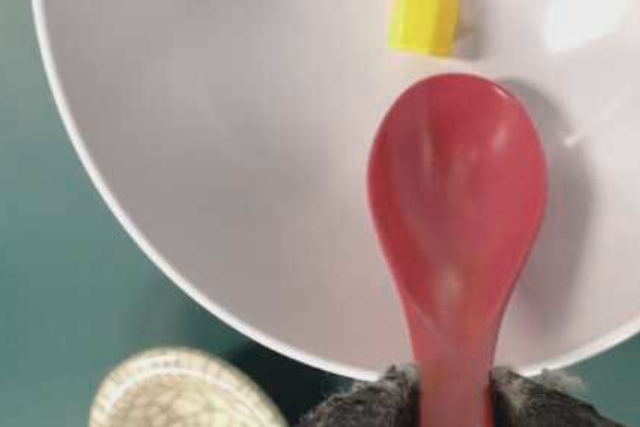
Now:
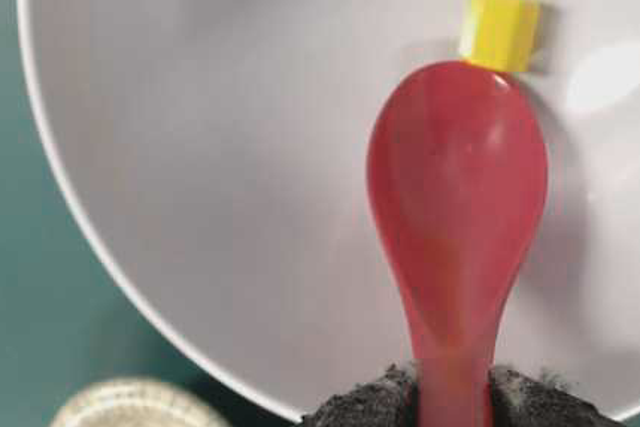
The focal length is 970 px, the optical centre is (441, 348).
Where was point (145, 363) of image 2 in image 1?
[184, 335]
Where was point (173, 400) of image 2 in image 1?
[206, 367]
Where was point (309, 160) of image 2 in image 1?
[315, 128]
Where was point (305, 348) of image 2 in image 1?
[313, 311]
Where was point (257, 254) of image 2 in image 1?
[267, 223]
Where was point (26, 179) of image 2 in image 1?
[62, 166]
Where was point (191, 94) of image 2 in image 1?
[195, 72]
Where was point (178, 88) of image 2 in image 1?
[181, 67]
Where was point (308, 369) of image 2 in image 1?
[316, 331]
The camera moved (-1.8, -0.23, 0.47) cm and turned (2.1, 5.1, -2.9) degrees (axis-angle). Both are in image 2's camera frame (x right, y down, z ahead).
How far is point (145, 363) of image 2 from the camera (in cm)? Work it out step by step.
Match in image 1: (184, 335)
Lens distortion: small
Corrected for the turn = (184, 335) rotated by (-2.1, -5.1, 2.9) degrees = (89, 355)
Parallax in x = 89 − 145 = -56 px
Pixels from centre = 89 − 441 = -352 px
Depth = (focal length × move right − pixels from centre × move ahead) / parallax = (970 × (-1.8) − (-352) × 0.47) / (-56) = (-1746 − (-165.44)) / (-56) = -1580.56 / (-56) = 28.2 cm
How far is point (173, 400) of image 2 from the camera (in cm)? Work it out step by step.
Match in image 1: (206, 367)
Lens distortion: small
Corrected for the turn = (206, 367) rotated by (-2.1, -5.1, 2.9) degrees = (110, 389)
Parallax in x = 110 − 173 = -63 px
Pixels from centre = 110 − 441 = -331 px
Depth = (focal length × move right − pixels from centre × move ahead) / parallax = (970 × (-1.8) − (-331) × 0.47) / (-63) = (-1746 − (-155.57)) / (-63) = -1590.43 / (-63) = 25.2 cm
